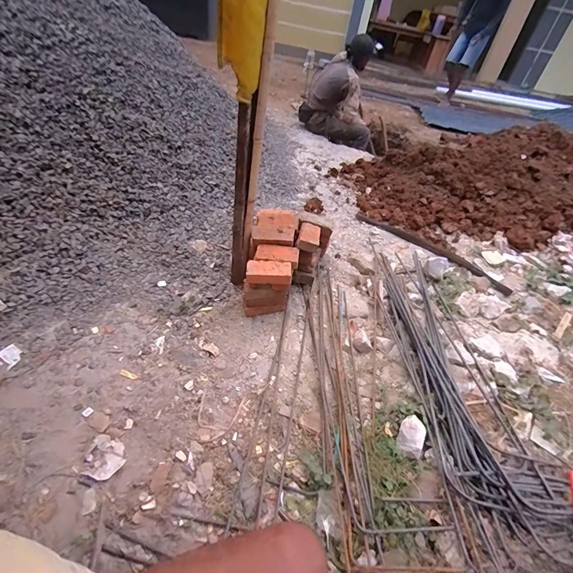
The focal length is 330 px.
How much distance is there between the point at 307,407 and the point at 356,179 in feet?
5.405

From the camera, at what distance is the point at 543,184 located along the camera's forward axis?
206.0 cm

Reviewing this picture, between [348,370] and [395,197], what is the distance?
1.321m

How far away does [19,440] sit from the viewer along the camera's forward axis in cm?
85.1

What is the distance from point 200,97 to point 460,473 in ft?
7.130

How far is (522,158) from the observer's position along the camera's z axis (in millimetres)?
2140

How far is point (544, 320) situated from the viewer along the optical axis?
1368 millimetres

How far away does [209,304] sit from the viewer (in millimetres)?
1293

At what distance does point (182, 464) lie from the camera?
0.865 metres

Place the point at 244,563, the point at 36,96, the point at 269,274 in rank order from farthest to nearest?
the point at 36,96, the point at 269,274, the point at 244,563

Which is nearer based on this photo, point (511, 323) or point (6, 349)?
point (6, 349)

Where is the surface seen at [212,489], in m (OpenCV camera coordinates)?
(-0.186, 0.510, 0.833)

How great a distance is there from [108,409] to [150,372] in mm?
151

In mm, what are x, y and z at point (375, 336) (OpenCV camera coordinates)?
(339, 190, 1264)

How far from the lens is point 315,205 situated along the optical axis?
1836mm

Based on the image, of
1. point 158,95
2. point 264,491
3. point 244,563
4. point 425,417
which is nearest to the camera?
point 244,563

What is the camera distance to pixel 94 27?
1695 mm

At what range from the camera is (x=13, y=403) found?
0.916 m

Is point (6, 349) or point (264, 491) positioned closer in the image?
point (264, 491)

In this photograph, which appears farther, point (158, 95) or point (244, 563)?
point (158, 95)

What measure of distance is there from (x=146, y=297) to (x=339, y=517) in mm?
964

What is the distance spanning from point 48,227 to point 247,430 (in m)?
1.165

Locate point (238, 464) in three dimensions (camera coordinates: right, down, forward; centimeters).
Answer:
(-12.9, 47.4, 88.4)
